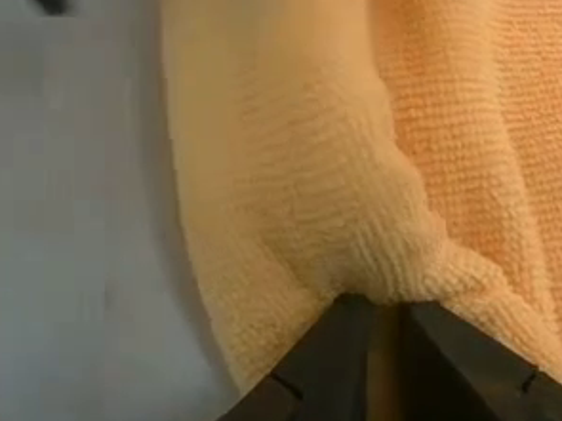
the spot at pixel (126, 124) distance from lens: 10.9 centimetres
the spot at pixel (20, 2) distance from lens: 11.1 centimetres
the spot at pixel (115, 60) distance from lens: 11.2 centimetres
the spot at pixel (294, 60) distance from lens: 11.1 centimetres
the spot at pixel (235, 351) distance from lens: 10.0 centimetres
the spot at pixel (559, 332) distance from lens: 11.2 centimetres
